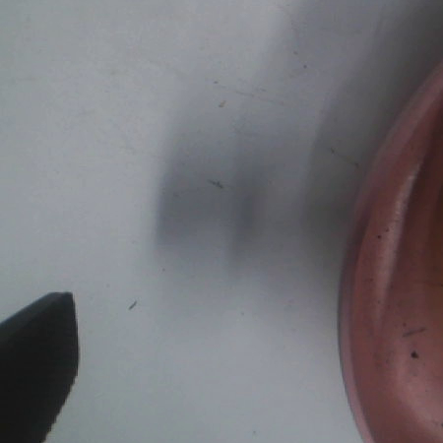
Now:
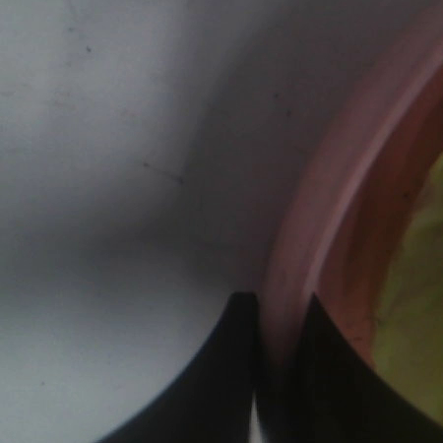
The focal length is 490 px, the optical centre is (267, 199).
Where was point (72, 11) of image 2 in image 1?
[301, 47]
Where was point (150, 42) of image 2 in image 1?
[347, 68]
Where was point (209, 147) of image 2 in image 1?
[381, 145]
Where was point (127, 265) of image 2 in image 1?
[312, 229]
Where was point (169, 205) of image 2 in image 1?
[347, 187]
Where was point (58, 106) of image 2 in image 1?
[283, 110]
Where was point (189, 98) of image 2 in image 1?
[370, 108]
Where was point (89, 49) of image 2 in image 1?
[307, 72]
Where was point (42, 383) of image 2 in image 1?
[244, 312]
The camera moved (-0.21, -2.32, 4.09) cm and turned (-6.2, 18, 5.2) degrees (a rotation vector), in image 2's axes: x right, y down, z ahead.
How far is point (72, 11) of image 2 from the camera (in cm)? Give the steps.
In image 1: (301, 47)
Lens distortion: small
Corrected for the turn = (301, 47) rotated by (6.2, -18, -5.2) degrees = (125, -15)
Parallax in x = 125 - 72 = 53 px
Pixels from centre = 125 - 267 = -142 px
Depth = (focal length × move right - pixels from centre × move ahead) / parallax = (490 × (-0.21) - (-142) × 4.09) / 53 = (-102.9 - (-580.78)) / 53 = 477.88 / 53 = 9.0 cm
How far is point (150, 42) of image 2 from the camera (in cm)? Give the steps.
In image 1: (347, 68)
Lens distortion: small
Corrected for the turn = (347, 68) rotated by (6.2, -18, -5.2) degrees = (177, 9)
Parallax in y = 9 - 42 = -33 px
Pixels from centre = 9 - 199 = -190 px
Depth = (focal length × move down - pixels from centre × move ahead) / parallax = (490 × (-2.32) - (-190) × 4.09) / (-33) = (-1136.8 - (-777.1)) / (-33) = -359.7 / (-33) = 10.9 cm
